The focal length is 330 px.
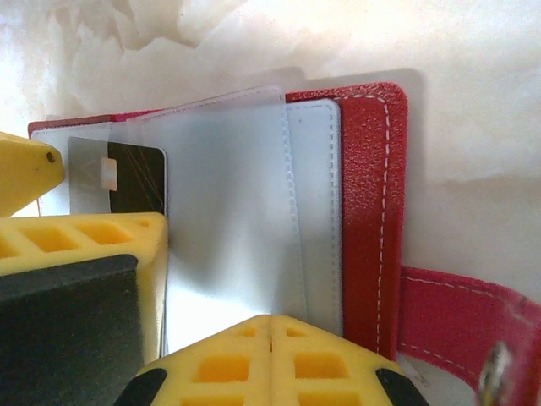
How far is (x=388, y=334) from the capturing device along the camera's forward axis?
78mm

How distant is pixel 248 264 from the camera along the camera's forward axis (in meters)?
0.094

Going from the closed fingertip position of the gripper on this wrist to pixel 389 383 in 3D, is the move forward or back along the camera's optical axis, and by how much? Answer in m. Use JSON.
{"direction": "back", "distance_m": 0.034}

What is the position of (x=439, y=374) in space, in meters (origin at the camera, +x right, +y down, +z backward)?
(0.039, 0.039, -0.077)

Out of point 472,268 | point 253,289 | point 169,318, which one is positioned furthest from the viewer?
point 169,318

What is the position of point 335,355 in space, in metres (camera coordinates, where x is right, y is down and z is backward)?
(0.014, 0.031, -0.070)

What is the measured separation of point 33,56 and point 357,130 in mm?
155

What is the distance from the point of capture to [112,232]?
7.7 cm

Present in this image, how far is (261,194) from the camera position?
8.9cm

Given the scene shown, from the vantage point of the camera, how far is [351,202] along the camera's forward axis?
78 mm

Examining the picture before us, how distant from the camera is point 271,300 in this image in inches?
3.64

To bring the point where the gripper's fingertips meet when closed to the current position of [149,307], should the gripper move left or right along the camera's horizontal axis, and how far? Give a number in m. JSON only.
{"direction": "left", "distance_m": 0.026}

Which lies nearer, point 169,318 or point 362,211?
point 362,211

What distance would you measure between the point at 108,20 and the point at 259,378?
128 mm

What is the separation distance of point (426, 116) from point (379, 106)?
1.0 cm

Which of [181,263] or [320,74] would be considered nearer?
[320,74]

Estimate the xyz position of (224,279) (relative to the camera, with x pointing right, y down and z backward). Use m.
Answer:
(-0.014, 0.022, -0.100)

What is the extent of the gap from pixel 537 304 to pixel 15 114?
215 mm

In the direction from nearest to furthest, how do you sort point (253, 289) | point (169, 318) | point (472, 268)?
point (472, 268)
point (253, 289)
point (169, 318)

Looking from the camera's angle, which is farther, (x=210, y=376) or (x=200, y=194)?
(x=200, y=194)

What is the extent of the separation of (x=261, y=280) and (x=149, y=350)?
0.033m

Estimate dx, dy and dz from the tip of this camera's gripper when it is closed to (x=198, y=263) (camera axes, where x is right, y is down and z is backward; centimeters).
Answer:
(-2.3, -1.8, -1.1)

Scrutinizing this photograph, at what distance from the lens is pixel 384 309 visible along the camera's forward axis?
0.077 metres

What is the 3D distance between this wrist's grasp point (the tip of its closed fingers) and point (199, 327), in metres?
0.029

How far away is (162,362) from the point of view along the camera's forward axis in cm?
6.7

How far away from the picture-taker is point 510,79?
2.47 inches
